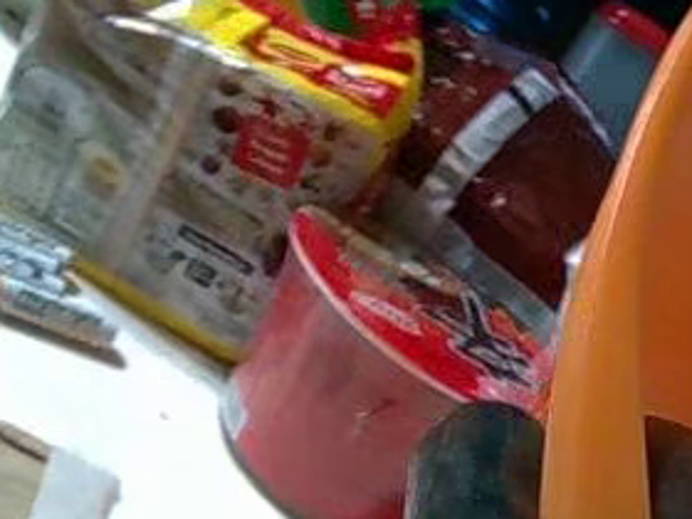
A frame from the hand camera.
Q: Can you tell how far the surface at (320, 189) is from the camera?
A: Roughly 41 cm.
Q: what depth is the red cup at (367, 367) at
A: Somewhere near 34 cm.
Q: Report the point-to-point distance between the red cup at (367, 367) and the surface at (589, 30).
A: Best guess: 26 cm.
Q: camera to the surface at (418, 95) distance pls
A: The surface at (418, 95) sits about 44 cm away.
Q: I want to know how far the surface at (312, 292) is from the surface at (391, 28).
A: Straight line: 14 cm.
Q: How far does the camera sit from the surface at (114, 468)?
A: 34 cm from the camera.
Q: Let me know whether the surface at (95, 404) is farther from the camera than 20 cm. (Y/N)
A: Y.
